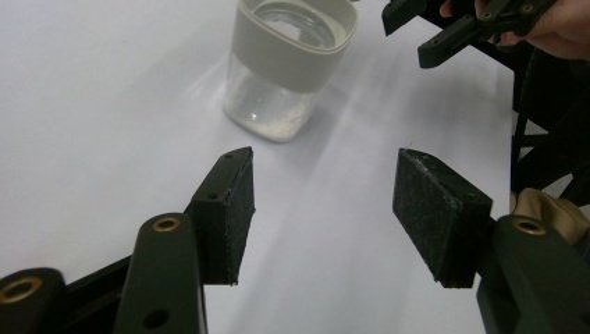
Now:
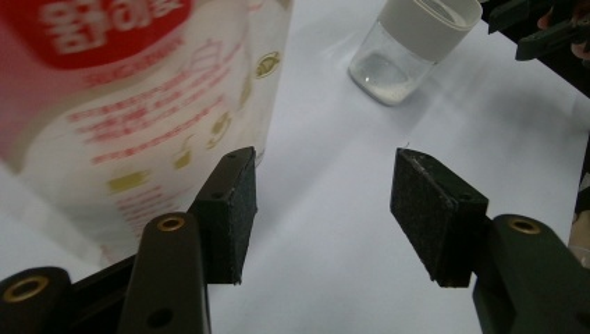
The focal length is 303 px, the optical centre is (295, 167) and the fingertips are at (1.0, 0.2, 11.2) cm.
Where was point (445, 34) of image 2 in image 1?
[315, 61]
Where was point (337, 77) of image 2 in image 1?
[210, 120]
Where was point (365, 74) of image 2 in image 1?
[244, 111]
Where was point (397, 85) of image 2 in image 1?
[283, 120]
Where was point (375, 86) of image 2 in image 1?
[259, 124]
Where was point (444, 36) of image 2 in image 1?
[315, 64]
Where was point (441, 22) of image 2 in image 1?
[305, 51]
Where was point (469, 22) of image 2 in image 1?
[347, 32]
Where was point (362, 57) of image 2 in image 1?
[233, 94]
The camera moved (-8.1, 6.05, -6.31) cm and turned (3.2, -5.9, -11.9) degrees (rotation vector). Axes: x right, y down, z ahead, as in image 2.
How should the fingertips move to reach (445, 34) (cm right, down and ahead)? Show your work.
Same point in image 1: (315, 61)
Lens distortion: small
With the camera's turn undone = (315, 61) rotated by (-3.2, 5.9, 11.9) degrees = (366, 88)
Disparity in x = 366 - 445 = -79 px
Pixels from centre = 366 - 295 = 71 px
Depth = (focal length · move right - pixels from centre · move ahead) / disparity = (303 · (-8.1) - 71 · (-6.31)) / (-79) = (-2454.3 - (-448.01)) / (-79) = -2006.29 / (-79) = 25.4 cm
Right of the camera ≈ 12.8 cm
Down from the camera ≈ -11.2 cm
From the fingertips = (right, down, depth) - fingertips = (12.8, -11.2, 25.4) - (1.0, 0.2, 11.2) = (11.8, -11.4, 14.2) cm
Between the fingers? no
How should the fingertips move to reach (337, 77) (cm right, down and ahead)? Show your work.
Same point in image 1: (210, 120)
Lens distortion: small
With the camera's turn undone = (210, 120) rotated by (-3.2, 5.9, 11.9) degrees = (253, 125)
Disparity in x = 253 - 337 = -84 px
Pixels from centre = 253 - 295 = -42 px
Depth = (focal length · move right - pixels from centre · move ahead) / disparity = (303 · (-8.1) - (-42) · (-6.31)) / (-84) = (-2454.3 - 265.02) / (-84) = -2719.32 / (-84) = 32.4 cm
Right of the camera = (x - centre x) · depth / focal length = (337 - 295) · 32.4 / 303 = 4.5 cm
Down from the camera = (y - centre y) · depth / focal length = (77 - 167) · 32.4 / 303 = -9.6 cm
From the fingertips = (right, down, depth) - fingertips = (4.5, -9.6, 32.4) - (1.0, 0.2, 11.2) = (3.5, -9.8, 21.2) cm
Between the fingers? no
